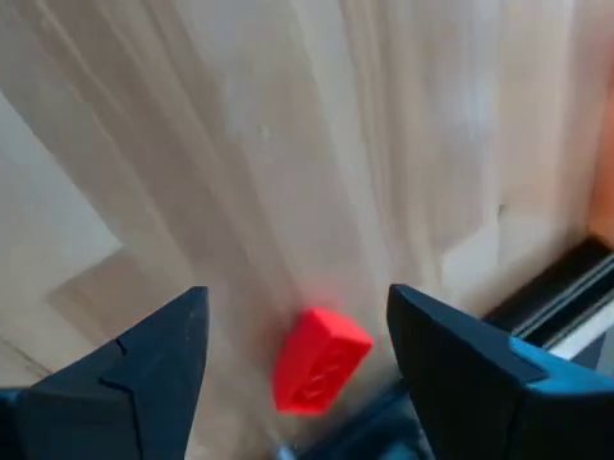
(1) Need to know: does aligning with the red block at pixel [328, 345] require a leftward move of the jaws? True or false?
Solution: false
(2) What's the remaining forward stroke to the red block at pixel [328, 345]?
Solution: 2.6 inches more.
